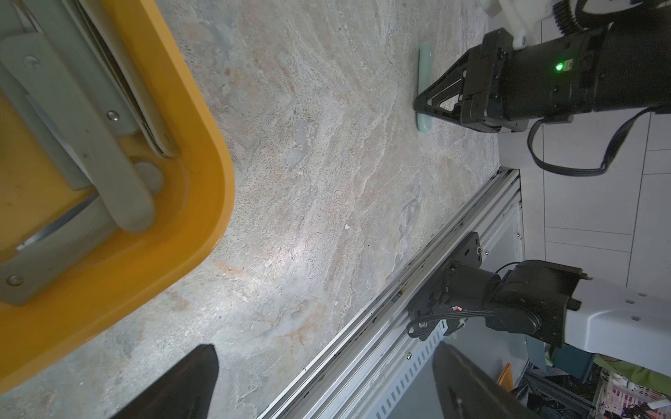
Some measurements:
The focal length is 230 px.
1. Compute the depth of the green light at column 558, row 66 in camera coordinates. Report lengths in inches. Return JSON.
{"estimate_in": 7.7}
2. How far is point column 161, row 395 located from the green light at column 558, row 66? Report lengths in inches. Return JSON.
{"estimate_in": 12.6}
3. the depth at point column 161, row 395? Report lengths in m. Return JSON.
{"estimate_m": 0.066}
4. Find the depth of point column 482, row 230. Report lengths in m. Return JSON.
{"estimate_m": 0.431}
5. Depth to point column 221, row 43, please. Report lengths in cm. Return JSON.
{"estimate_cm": 17.2}
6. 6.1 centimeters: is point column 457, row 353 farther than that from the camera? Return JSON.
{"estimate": true}
